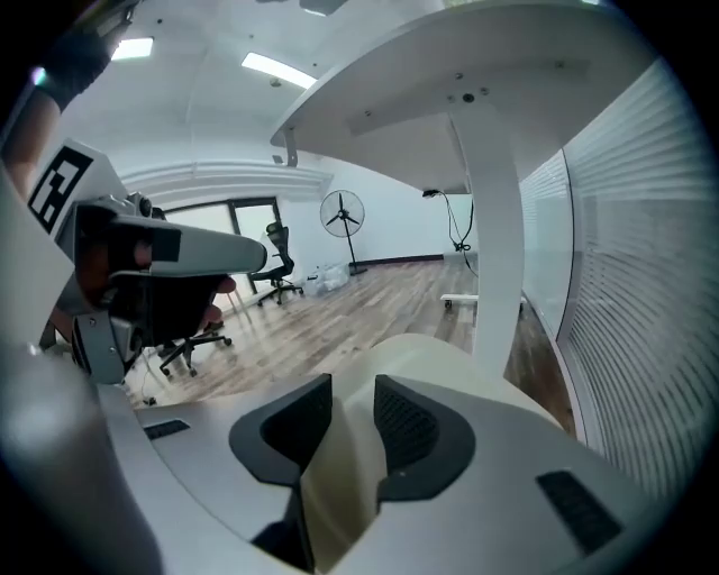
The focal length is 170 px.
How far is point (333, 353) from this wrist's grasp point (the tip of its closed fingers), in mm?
814

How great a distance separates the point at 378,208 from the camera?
264.7 centimetres

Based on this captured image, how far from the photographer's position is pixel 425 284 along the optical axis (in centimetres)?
156.4

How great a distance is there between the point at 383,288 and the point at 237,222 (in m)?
2.424

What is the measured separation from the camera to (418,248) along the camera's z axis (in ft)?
8.399

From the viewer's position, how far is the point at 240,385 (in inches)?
27.48

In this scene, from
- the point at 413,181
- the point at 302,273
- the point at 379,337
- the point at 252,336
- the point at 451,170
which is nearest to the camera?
the point at 451,170

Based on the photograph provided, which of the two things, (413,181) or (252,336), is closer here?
(413,181)

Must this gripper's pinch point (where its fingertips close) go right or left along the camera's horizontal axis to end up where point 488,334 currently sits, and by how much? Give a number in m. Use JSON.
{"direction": "right", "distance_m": 0.208}

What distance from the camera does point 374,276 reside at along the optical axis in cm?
224.3

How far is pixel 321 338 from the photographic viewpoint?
1.026 meters

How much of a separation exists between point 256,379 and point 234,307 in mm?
1737

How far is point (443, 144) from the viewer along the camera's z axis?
25.9 cm

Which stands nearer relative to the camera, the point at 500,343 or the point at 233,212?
the point at 500,343

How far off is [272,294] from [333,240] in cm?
163.3

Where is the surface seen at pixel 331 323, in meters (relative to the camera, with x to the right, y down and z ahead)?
(-0.201, 0.243, 1.196)

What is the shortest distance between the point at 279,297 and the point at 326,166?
104.24 inches

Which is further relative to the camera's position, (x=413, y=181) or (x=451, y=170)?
(x=413, y=181)

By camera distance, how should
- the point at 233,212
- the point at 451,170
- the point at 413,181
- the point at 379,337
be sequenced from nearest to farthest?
the point at 451,170 → the point at 413,181 → the point at 379,337 → the point at 233,212

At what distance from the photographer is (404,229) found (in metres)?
2.553

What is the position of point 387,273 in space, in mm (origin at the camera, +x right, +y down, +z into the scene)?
(371, -229, 2295)

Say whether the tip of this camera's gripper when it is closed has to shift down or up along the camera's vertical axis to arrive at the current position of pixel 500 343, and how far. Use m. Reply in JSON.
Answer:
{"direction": "down", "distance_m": 0.030}

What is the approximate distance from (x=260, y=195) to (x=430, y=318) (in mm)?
3015

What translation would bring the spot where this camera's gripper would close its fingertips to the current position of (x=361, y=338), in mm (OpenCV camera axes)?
(14, 224, 840)

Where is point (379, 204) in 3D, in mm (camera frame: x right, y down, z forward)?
(316, -1405, 2611)

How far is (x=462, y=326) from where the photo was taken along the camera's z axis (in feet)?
2.719

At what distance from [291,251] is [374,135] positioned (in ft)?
9.593
